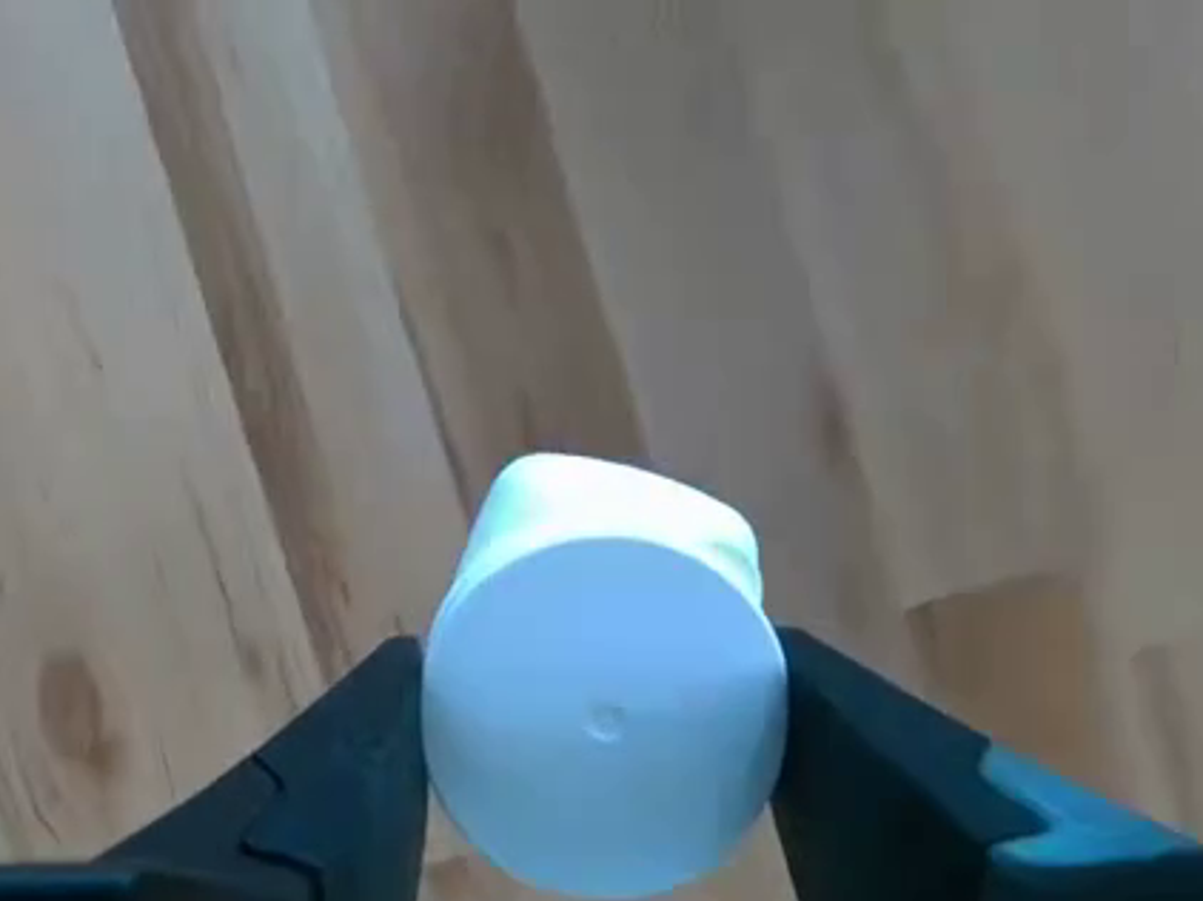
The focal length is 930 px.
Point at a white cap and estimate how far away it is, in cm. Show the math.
Location: (608, 671)
Opposite edges: (429, 638), (786, 727)
Size in pixels = √((786 − 429)² + (727 − 638)²) = 368 px
True size ≈ 3.7 cm
Depth = focal length × true size / size in pixels = 930 × 3.7 / 368 = 9.4 cm
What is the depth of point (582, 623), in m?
0.094
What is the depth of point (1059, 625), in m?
0.200
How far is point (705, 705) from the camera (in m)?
0.095
